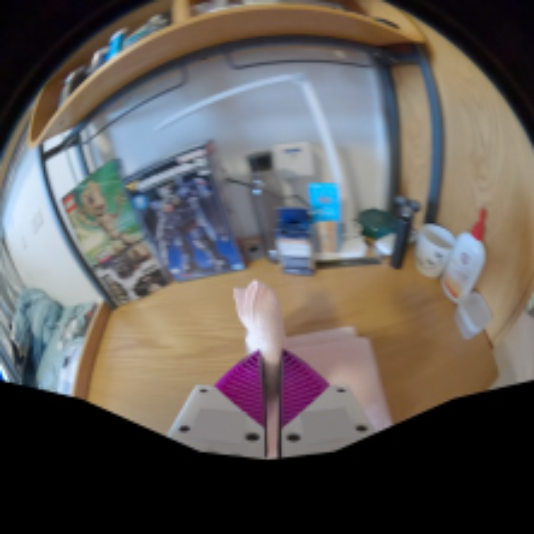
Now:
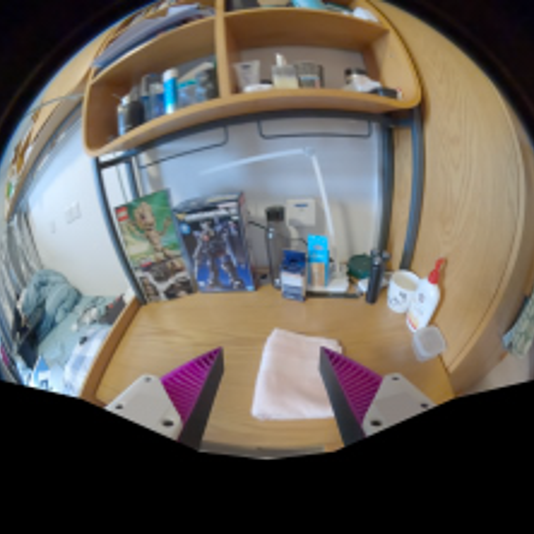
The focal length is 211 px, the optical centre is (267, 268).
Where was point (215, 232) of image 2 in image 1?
[179, 197]
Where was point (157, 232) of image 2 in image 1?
[110, 215]
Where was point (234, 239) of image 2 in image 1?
[207, 203]
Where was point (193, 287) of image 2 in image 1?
[166, 277]
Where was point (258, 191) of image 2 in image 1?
[233, 141]
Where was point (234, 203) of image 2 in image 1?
[200, 151]
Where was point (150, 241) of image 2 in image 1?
[104, 229]
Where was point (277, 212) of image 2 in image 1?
[263, 158]
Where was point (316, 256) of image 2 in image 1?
[323, 212]
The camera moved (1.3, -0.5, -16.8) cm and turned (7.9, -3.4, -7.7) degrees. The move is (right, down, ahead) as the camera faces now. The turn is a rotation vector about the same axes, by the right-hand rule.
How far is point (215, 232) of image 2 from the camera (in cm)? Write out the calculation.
In image 1: (179, 197)
Lens distortion: too large to triangulate
Estimated depth ≈ 56.0 cm
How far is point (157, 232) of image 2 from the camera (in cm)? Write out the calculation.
In image 1: (110, 215)
Lens distortion: too large to triangulate
Estimated depth ≈ 58.3 cm
